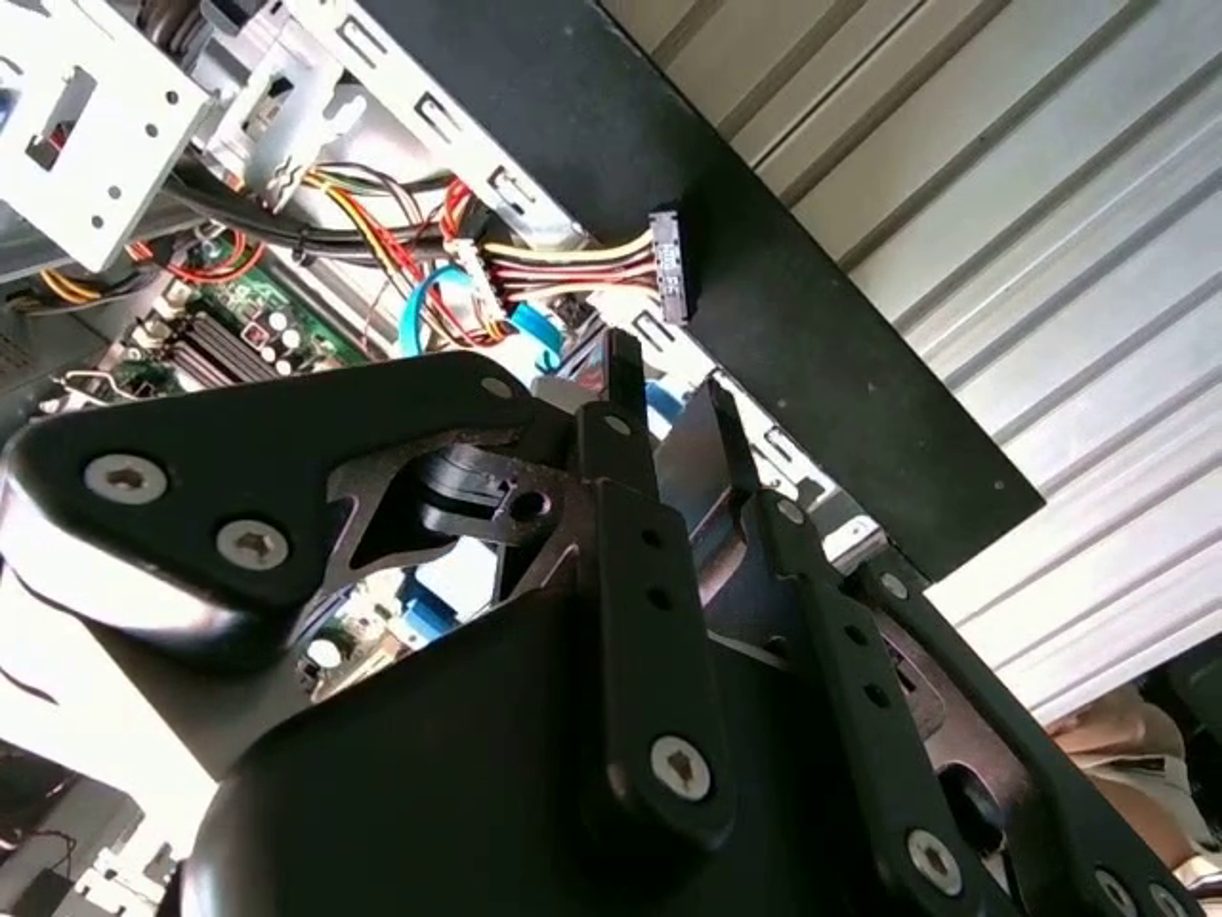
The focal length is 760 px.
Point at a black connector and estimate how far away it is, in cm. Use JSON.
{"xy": [669, 264], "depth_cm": 15.8}
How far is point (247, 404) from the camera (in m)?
0.084
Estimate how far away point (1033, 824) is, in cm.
8.9
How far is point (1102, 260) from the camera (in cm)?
33.0
